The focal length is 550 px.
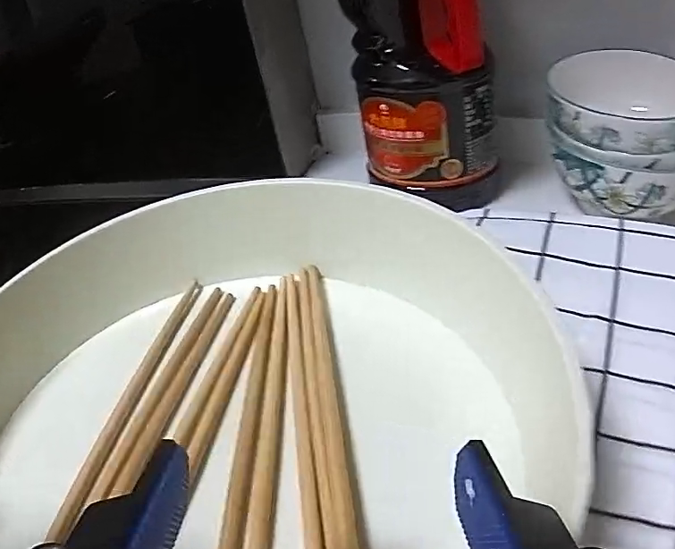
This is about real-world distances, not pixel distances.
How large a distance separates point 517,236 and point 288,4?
0.889 ft

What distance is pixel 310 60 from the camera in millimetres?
471

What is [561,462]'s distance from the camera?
0.479 ft

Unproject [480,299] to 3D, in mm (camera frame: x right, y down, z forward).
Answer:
(60, 10, 226)

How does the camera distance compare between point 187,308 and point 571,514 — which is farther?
point 187,308

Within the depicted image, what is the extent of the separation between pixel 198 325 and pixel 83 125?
13.01 inches

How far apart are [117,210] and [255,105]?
190mm

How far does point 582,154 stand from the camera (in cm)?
31.3

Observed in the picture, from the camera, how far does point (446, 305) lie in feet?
0.83

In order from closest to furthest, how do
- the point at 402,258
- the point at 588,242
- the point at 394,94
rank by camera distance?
the point at 402,258 → the point at 588,242 → the point at 394,94

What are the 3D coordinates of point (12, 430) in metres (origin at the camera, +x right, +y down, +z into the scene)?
(-0.176, 0.081, 0.252)

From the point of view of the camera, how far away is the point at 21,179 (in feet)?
1.95

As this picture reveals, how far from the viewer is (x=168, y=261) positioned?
0.31 meters

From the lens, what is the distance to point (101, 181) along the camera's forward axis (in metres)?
0.54

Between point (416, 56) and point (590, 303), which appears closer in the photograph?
point (590, 303)

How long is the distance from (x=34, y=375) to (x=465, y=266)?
0.782 feet

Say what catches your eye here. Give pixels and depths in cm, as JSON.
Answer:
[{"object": "bowl", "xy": [552, 362], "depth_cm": 17.1}, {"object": "soy sauce bottle", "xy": [426, 58], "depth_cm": 33.3}]

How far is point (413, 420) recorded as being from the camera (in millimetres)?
222
